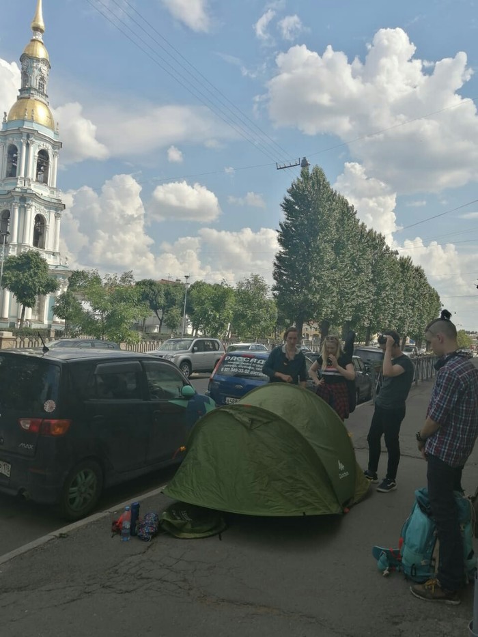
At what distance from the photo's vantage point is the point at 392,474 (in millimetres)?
6035

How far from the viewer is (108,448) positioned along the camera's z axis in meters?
5.32

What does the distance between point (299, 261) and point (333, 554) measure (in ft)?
124

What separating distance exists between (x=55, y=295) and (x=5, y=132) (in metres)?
21.1

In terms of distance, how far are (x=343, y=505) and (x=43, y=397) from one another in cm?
313

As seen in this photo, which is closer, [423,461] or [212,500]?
[212,500]

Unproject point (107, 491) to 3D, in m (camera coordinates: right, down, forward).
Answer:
(-1.57, 2.06, 6.09)

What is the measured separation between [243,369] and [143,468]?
14.4 ft

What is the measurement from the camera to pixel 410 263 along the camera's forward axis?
6581 cm

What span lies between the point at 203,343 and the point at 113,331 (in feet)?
45.7

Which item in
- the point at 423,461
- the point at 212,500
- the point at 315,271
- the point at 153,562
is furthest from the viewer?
the point at 315,271

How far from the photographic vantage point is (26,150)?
64.5 m

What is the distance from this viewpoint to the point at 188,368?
21.1 metres

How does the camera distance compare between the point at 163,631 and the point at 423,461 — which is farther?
the point at 423,461

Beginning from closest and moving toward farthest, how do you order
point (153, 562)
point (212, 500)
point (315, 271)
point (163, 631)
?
point (163, 631) < point (153, 562) < point (212, 500) < point (315, 271)

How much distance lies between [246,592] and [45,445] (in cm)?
232

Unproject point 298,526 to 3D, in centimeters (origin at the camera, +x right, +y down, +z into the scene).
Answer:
(57, 197, 484)

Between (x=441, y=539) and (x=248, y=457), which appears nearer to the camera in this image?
(x=441, y=539)

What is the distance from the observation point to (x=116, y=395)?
5562 millimetres

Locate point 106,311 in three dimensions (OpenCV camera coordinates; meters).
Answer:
(-8.97, -0.46, 34.62)

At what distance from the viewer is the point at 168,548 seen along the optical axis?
4.27 m

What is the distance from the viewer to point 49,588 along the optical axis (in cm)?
362

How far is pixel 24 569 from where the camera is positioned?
3896 mm
